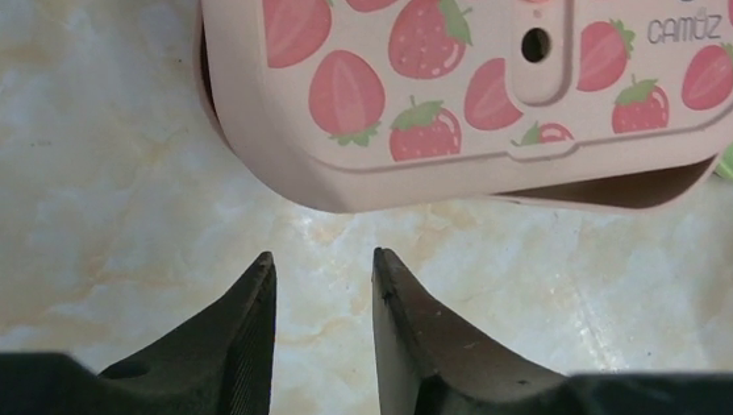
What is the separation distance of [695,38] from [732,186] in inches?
4.87

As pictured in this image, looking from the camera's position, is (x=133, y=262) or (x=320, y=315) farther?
(x=320, y=315)

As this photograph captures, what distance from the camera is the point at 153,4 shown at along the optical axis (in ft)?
0.59

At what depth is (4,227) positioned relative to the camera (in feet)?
0.59

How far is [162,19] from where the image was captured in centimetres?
18.1

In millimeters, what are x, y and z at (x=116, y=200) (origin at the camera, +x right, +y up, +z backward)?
(-87, 2, -191)

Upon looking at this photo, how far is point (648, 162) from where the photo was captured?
0.618ft

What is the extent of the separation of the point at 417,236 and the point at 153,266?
0.335 ft

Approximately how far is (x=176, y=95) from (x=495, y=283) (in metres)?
0.15

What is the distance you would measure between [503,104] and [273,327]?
9.2 centimetres

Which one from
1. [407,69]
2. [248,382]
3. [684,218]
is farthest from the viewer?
[684,218]

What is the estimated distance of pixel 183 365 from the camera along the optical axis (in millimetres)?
75

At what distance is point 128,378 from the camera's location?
70 millimetres

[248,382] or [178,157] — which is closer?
[248,382]

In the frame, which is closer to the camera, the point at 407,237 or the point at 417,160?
the point at 417,160

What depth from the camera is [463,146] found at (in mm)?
166

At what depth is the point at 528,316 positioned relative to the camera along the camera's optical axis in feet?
0.85

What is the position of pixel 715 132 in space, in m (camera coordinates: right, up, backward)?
(0.115, 0.025, -0.194)

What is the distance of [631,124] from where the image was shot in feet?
0.60

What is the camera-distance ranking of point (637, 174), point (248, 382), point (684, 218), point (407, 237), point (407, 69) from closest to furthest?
point (248, 382), point (407, 69), point (637, 174), point (407, 237), point (684, 218)

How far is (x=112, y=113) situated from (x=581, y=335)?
0.22 meters

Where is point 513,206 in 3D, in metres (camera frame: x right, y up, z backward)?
(0.061, 0.001, -0.241)
